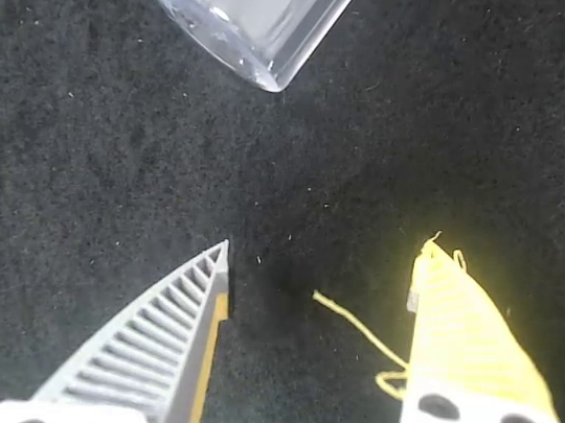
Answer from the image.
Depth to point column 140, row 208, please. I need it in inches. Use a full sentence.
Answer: The camera is separated from point column 140, row 208 by 5.6 inches.
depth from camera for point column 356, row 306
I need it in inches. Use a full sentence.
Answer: The distance from the camera to point column 356, row 306 comes out to 5.6 inches.
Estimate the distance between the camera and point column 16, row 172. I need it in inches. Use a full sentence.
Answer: From where the picture was taken, point column 16, row 172 is about 5.6 inches away.
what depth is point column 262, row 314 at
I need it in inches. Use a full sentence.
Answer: Point column 262, row 314 has a depth from the camera of 5.6 inches.
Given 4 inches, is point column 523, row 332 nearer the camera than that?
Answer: Nope.
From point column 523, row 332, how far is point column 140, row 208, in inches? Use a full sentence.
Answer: The distance from point column 523, row 332 to point column 140, row 208 is 4.7 inches.
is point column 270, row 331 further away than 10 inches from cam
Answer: Nope.
